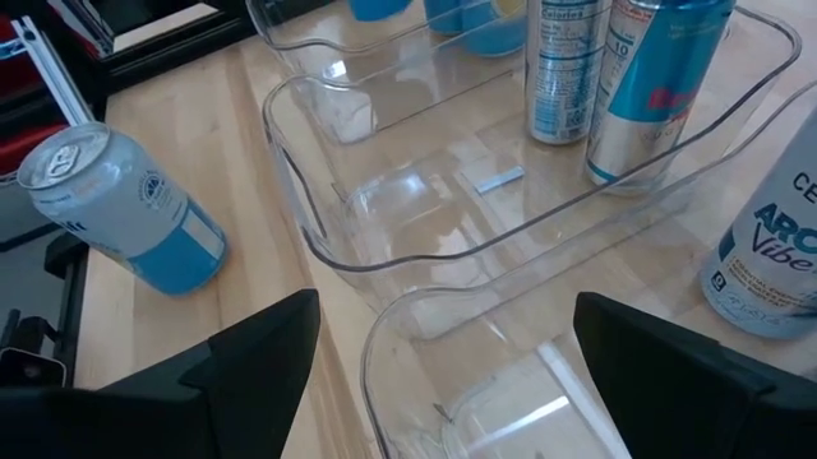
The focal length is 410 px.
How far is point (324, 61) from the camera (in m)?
0.482
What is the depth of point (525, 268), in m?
0.270
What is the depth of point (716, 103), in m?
0.322
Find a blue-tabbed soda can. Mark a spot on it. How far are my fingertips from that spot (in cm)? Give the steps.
Where the fingertips would meet: at (451, 300), depth ≈ 10.9 cm
Blue-tabbed soda can: at (100, 189), depth ≈ 23.6 cm
Forward = object depth - fingertip depth = 23.6 - 10.9 = 12.7 cm
Right of the fingertips ≈ -19.0 cm
Down from the fingertips ≈ -4.2 cm
Distance = √(forward² + right² + down²) = √(12.7² + (-19.0)² + (-4.2)²) = 23.2 cm
